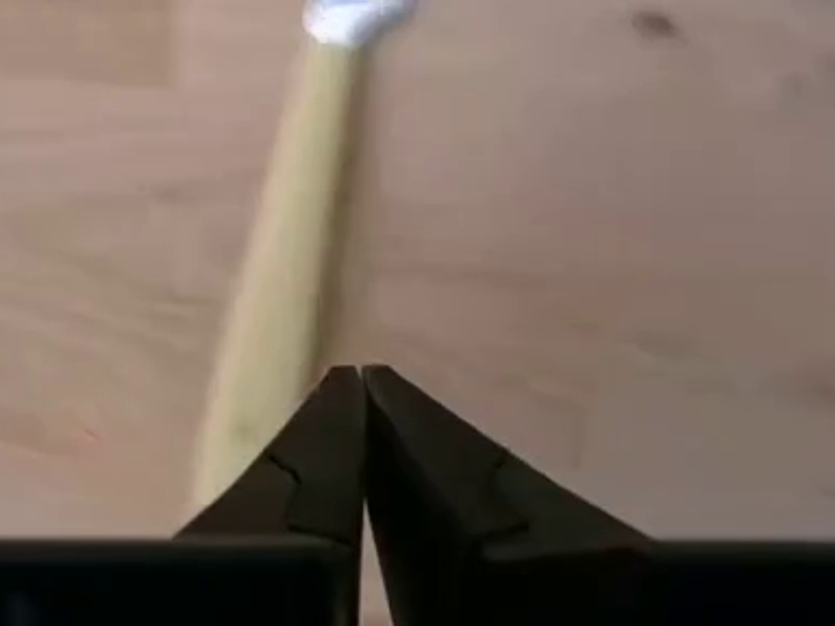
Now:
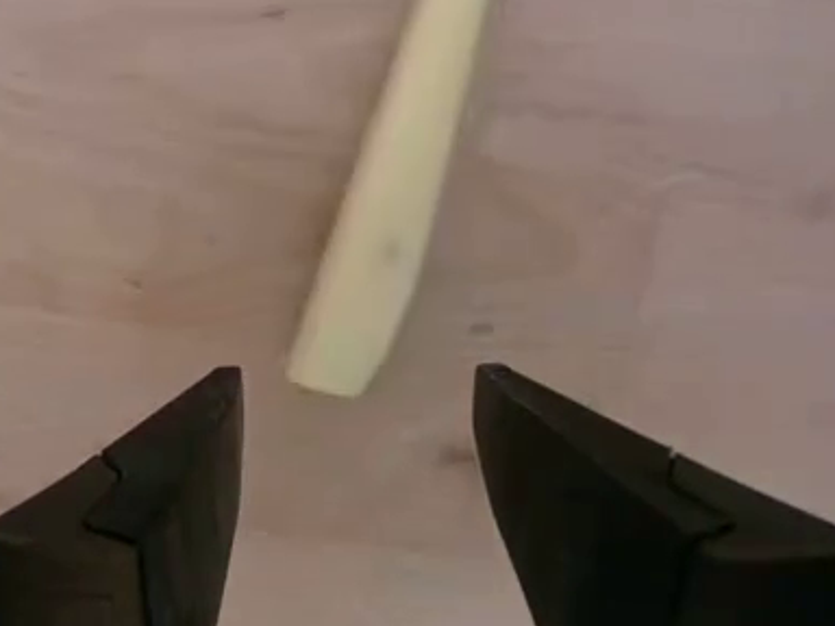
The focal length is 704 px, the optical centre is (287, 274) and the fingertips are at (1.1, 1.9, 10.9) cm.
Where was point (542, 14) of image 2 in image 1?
[417, 172]
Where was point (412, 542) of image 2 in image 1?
out of view
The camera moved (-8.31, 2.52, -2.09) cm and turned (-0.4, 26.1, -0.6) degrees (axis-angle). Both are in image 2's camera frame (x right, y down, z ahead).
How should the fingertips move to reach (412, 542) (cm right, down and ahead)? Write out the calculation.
Match in image 1: out of view, so can't triangulate
Depth by eye ≈ 17.7 cm
Right of the camera = (x - centre x) × depth / focal length = (412 - 287) × 17.7 / 704 = 3.1 cm
Down from the camera = (y - centre y) × depth / focal length = (542 - 274) × 17.7 / 704 = 6.7 cm
From the fingertips = (right, down, depth) - fingertips = (3.1, 6.7, 17.7) - (1.1, 1.9, 10.9) = (2.0, 4.8, 6.8) cm
Between the fingers? no
